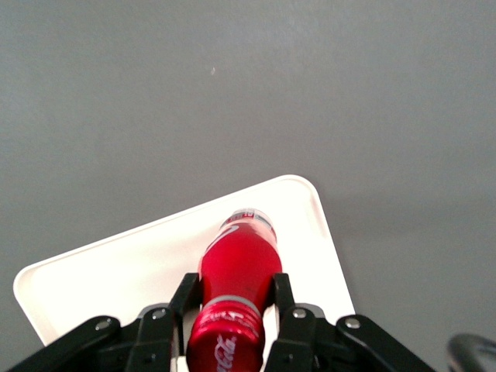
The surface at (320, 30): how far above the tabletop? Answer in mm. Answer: 0 millimeters
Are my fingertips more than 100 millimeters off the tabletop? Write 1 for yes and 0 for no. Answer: 1
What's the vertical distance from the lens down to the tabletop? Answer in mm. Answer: 335 millimeters
